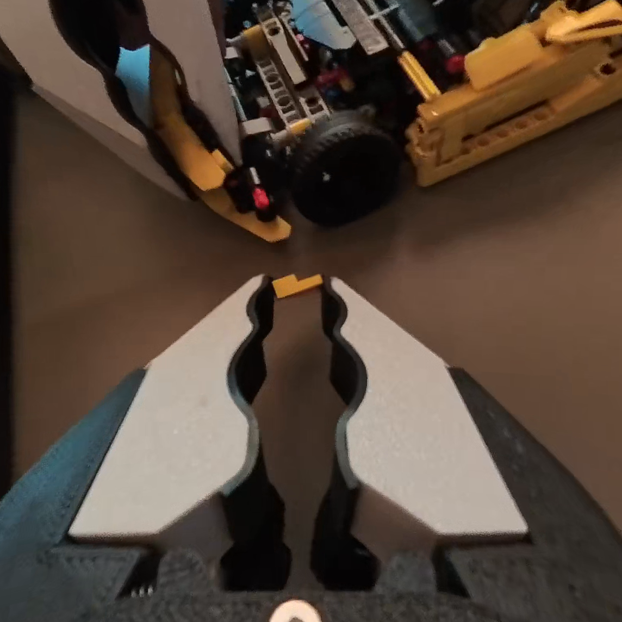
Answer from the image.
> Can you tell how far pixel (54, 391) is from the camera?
0.178 m
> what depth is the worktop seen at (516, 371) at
0.149 m
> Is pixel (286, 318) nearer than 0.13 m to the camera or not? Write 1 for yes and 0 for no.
0
